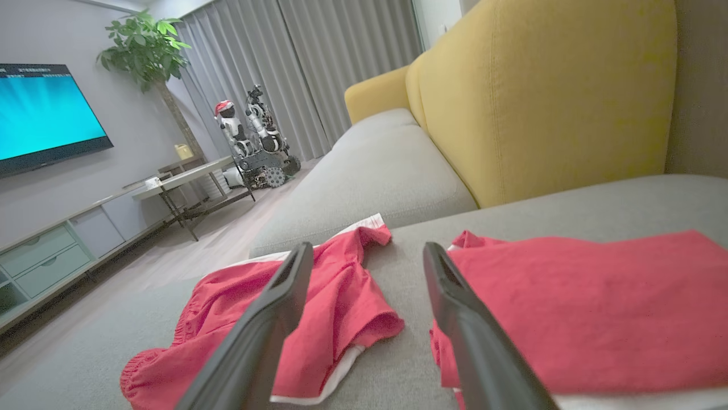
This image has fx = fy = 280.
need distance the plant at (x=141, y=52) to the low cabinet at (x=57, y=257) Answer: About 2.17 m.
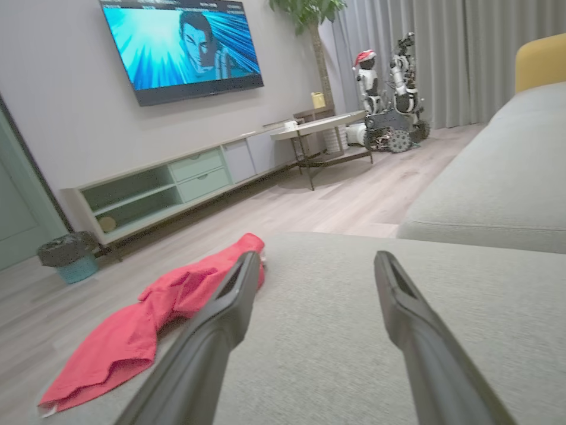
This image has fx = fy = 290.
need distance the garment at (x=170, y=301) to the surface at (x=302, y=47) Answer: About 3.51 m.
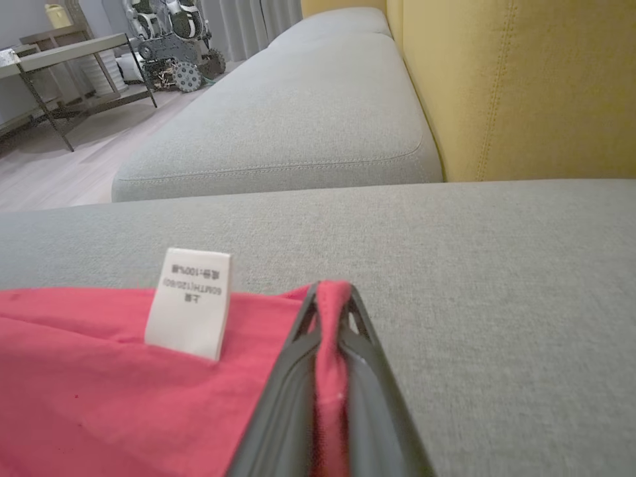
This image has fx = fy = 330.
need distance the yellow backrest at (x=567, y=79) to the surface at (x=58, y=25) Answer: About 3.21 m.
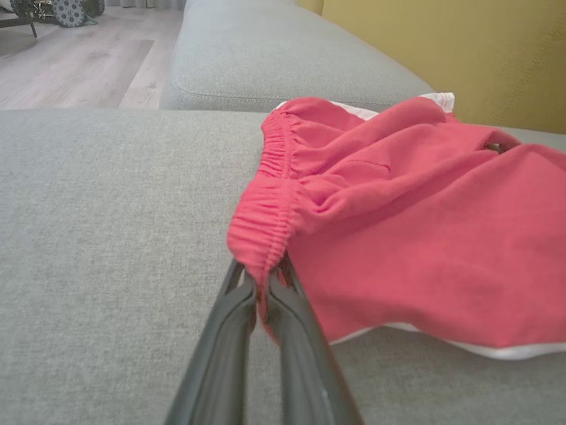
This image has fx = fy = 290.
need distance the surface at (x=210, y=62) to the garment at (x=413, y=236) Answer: About 0.50 m.
